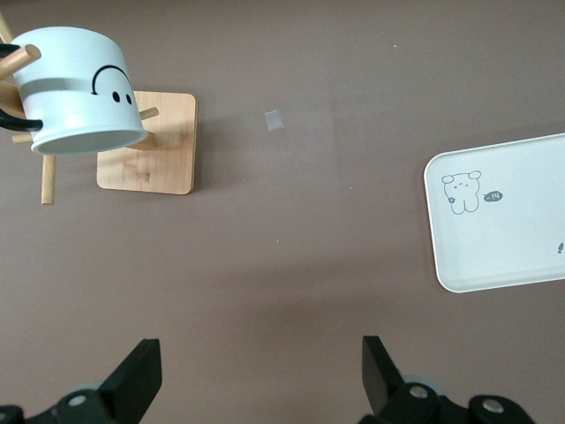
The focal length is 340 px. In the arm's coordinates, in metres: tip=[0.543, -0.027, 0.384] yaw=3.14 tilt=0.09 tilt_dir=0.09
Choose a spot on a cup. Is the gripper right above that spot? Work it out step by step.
Cup: pixel (75, 90)
Where the gripper would land: (300, 230)
Gap right in the image: about -0.164 m
Gap up in the image: about 0.154 m
Image right, in the arm's axes = (cos(yaw), sin(yaw)) = (cos(3.14), sin(3.14)) = (-1.000, 0.002)
Image up, in the arm's axes = (-sin(yaw), cos(yaw)) = (-0.002, -1.000)
Move = gap right * image right + gap up * image up = -0.164 * (-1.000, 0.002) + 0.154 * (-0.002, -1.000) = (0.164, -0.154) m
Goal = tip + move = (0.543, -0.027) + (0.164, -0.154) = (0.707, -0.181) m
Length of the move = sqrt(0.164^2 + (-0.154)^2) = 0.225 m
Lined up (within 0.02 m)? 0.225 >= 0.02, so no
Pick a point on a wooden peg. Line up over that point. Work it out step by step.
Wooden peg: pixel (48, 177)
Where the gripper would land: (300, 230)
Gap right in the image: about -0.229 m
Gap up in the image: about 0.088 m
Image right, in the arm's axes = (cos(yaw), sin(yaw)) = (cos(3.14), sin(3.14)) = (-1.000, 0.002)
Image up, in the arm's axes = (-sin(yaw), cos(yaw)) = (-0.002, -1.000)
Move = gap right * image right + gap up * image up = -0.229 * (-1.000, 0.002) + 0.088 * (-0.002, -1.000) = (0.229, -0.088) m
Goal = tip + move = (0.543, -0.027) + (0.229, -0.088) = (0.772, -0.115) m
Length of the move = sqrt(0.229^2 + (-0.088)^2) = 0.245 m
Already lined up (within 0.02 m)? 0.245 >= 0.02, so no
